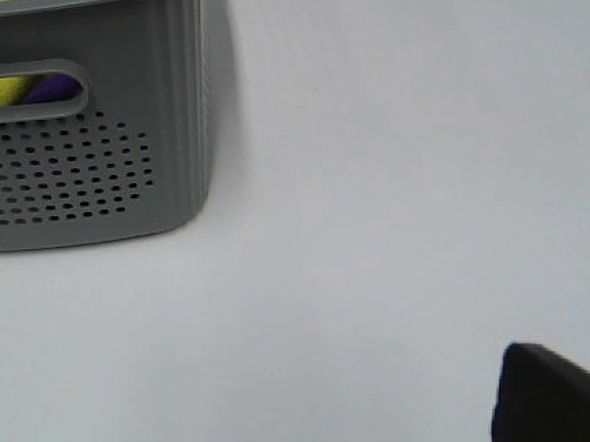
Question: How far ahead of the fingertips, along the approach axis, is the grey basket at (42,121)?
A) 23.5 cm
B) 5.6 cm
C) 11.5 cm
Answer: A)

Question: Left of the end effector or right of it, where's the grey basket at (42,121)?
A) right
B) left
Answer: B)

